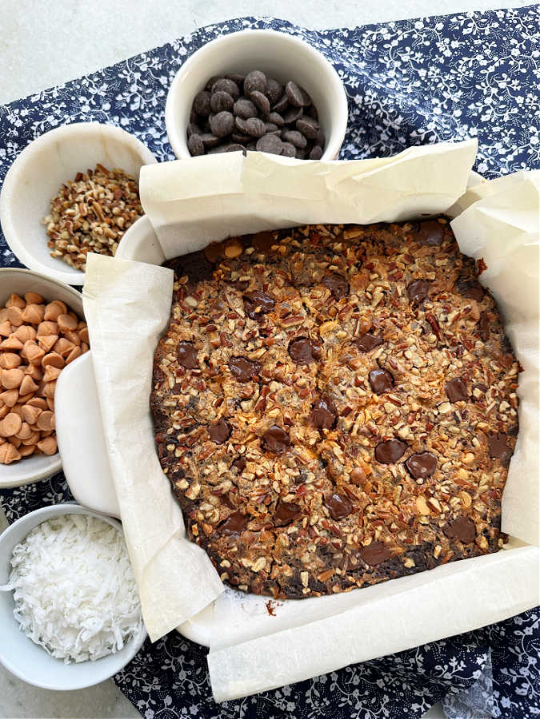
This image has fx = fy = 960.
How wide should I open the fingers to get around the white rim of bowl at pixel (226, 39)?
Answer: 98 mm.
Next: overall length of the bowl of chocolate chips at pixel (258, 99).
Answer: 101 mm.
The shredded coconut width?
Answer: 81 mm.
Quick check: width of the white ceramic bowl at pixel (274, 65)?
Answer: 95 mm.
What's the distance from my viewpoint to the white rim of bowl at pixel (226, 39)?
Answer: 535 mm.
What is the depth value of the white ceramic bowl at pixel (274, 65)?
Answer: 554 mm.
